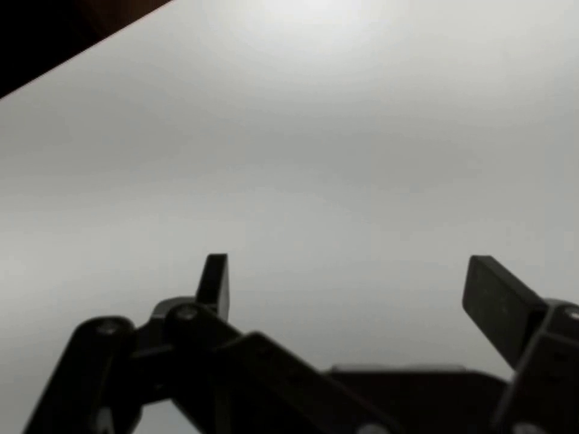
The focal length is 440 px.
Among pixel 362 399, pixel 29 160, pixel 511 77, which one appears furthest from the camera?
pixel 511 77

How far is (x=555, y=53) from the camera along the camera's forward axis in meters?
0.47

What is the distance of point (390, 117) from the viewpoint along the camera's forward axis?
45.4cm

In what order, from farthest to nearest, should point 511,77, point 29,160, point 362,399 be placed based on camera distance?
point 511,77
point 29,160
point 362,399

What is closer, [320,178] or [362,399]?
[362,399]

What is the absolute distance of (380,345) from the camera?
42.9cm

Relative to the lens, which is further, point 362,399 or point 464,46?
point 464,46

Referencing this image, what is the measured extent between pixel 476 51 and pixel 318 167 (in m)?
0.20

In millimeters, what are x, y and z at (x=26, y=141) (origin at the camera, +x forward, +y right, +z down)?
(436, -266, -77)

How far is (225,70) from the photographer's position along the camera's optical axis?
453 millimetres

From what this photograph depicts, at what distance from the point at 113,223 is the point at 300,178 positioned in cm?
19.1

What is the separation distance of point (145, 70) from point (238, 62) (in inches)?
3.77

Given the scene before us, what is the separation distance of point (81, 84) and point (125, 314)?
0.24m

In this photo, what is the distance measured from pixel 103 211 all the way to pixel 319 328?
0.24 m

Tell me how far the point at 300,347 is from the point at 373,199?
0.16 meters

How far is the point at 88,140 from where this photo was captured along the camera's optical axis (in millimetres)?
439

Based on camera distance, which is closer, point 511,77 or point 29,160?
point 29,160

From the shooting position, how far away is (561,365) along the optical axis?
0.300 feet

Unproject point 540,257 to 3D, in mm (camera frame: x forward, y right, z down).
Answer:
(444, 244, 40)

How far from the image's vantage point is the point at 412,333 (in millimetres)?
431

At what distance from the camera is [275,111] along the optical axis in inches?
17.73

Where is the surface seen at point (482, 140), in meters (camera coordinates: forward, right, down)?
(0.455, 0.193, -0.077)

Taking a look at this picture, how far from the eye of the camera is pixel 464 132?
0.46 m
